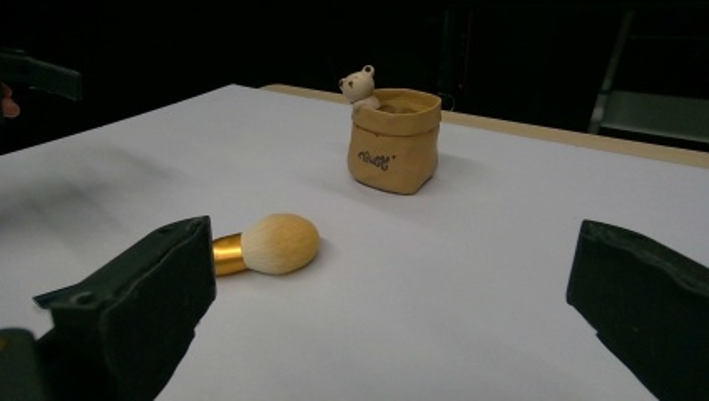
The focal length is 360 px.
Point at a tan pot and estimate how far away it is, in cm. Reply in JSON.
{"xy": [393, 142], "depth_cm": 30.4}
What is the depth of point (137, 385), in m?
0.061
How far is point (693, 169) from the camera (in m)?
0.328
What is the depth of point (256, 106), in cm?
58.9
